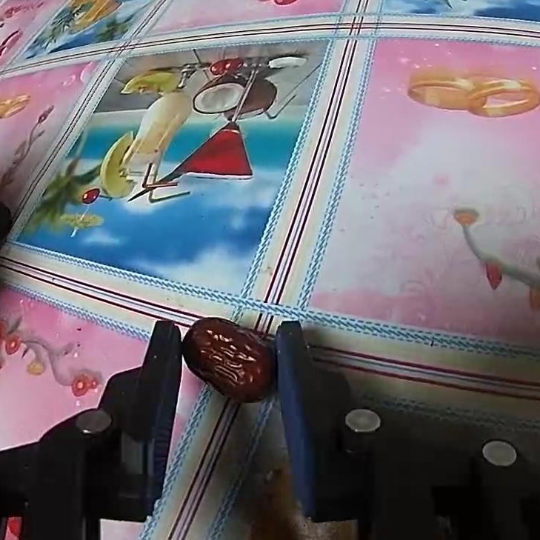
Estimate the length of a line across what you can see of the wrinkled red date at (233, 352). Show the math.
Real span ≈ 1.9 cm
Opposite edges: (217, 391), (243, 329)
Span in the image = √((243 − 217)² + (391 − 329)²) = 67 px
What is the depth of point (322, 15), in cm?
21.2
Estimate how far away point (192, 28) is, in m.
0.250
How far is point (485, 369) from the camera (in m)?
0.103
